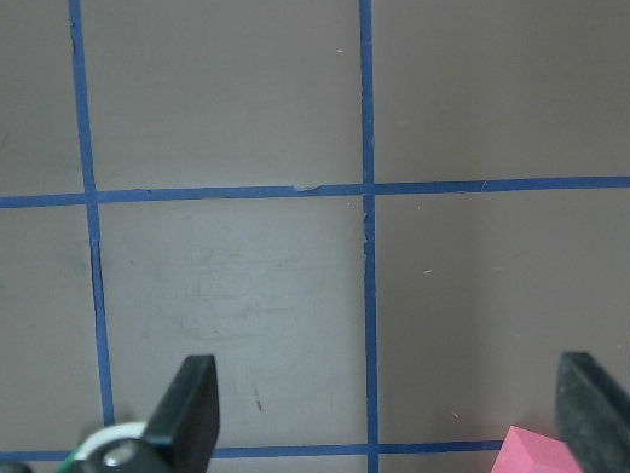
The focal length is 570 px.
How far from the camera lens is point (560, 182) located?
468mm

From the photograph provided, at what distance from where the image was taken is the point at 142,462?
99 mm

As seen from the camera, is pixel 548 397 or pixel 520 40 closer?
pixel 520 40

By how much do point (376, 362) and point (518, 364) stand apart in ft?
0.413

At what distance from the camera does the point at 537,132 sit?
463mm

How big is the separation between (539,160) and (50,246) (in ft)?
1.393

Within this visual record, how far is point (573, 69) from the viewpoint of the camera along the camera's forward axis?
0.454 meters

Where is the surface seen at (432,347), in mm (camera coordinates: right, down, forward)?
(104, 98, 497)

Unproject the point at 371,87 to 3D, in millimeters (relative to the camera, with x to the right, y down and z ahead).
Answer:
(47, -123, 465)

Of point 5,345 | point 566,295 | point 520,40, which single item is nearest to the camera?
point 520,40

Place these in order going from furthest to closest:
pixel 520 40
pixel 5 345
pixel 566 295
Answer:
pixel 5 345 > pixel 566 295 > pixel 520 40

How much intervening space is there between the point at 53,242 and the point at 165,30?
204 mm

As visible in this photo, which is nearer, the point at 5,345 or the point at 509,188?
the point at 509,188

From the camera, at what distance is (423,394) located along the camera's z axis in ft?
1.653

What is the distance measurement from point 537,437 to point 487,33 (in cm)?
34.9

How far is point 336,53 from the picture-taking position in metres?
0.462

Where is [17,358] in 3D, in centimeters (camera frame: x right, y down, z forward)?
(-26.3, 10.8, 51.8)

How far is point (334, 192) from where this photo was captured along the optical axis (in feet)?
1.576

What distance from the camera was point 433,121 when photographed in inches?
18.37

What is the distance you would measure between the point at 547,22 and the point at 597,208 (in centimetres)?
16.1

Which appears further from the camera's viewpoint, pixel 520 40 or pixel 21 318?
pixel 21 318

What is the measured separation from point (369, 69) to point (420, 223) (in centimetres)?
13.5

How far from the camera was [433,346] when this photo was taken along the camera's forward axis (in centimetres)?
49.7
